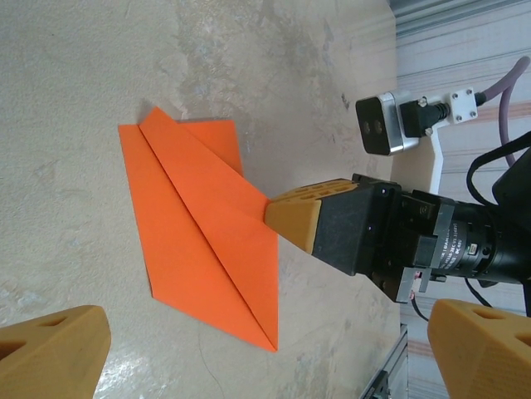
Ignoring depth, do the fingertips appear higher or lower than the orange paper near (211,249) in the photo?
Lower.

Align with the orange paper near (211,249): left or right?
Left.

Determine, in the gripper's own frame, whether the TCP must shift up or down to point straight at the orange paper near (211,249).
Down.

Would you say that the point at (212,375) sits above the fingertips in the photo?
No.

